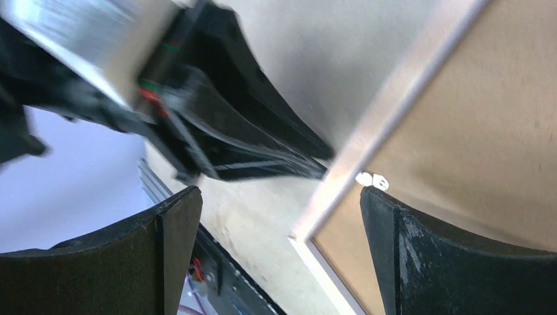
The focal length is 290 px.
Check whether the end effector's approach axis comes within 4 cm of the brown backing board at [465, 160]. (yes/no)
No.
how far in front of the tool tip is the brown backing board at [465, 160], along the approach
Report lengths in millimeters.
Roughly 6 mm.
